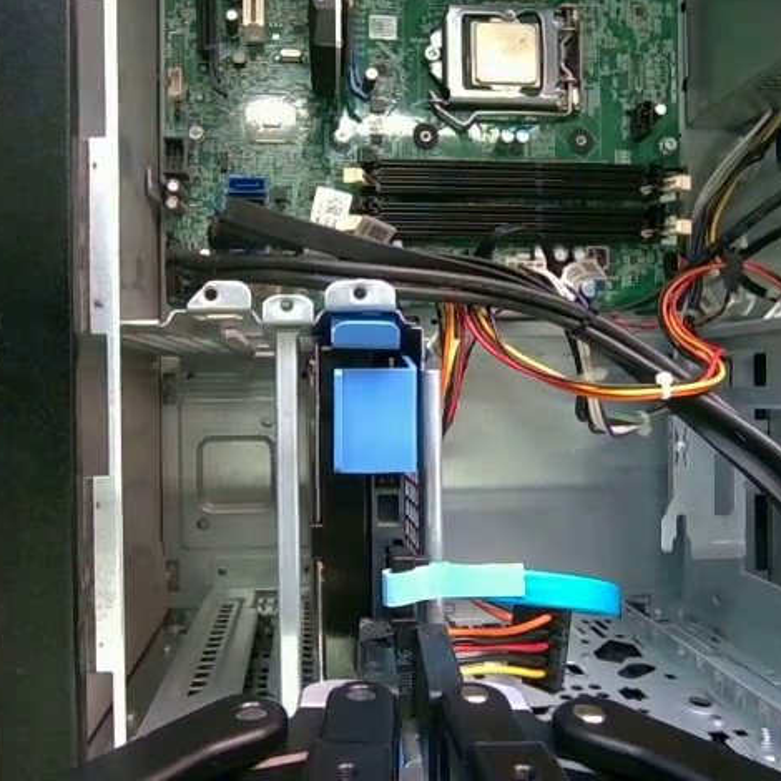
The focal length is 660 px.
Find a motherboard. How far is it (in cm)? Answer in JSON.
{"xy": [452, 115], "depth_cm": 30.5}
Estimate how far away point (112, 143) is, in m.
0.148
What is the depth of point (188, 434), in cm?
30.9
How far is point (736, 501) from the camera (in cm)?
27.1
